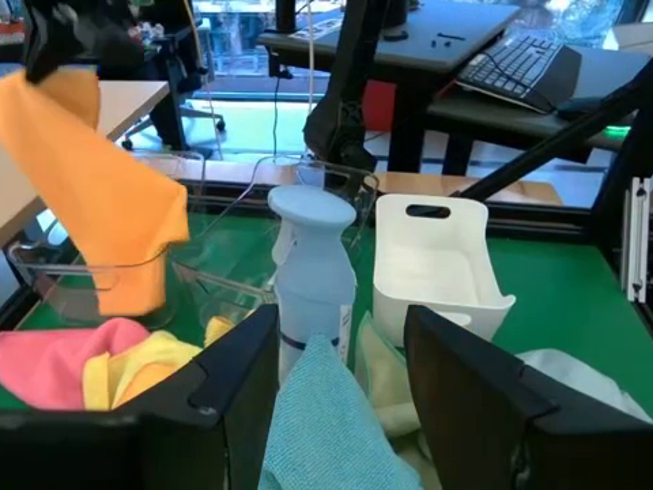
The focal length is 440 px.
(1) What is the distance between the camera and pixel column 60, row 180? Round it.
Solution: 0.43 m, roughly.
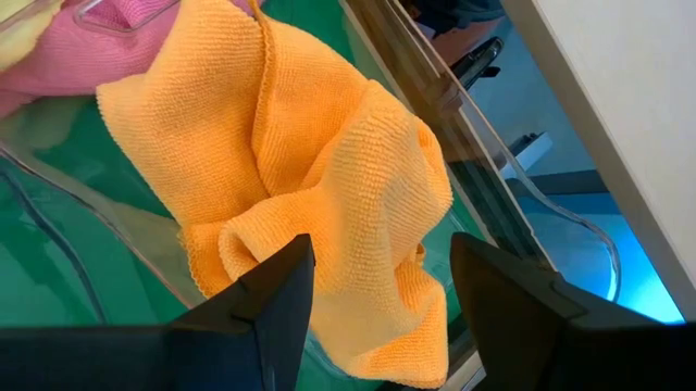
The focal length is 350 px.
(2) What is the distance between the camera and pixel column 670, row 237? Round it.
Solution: 0.31 m, roughly.
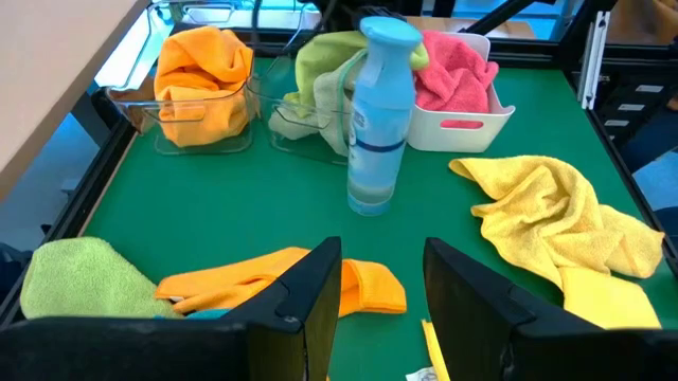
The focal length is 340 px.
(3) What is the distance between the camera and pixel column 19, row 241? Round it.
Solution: 1.21 m, roughly.
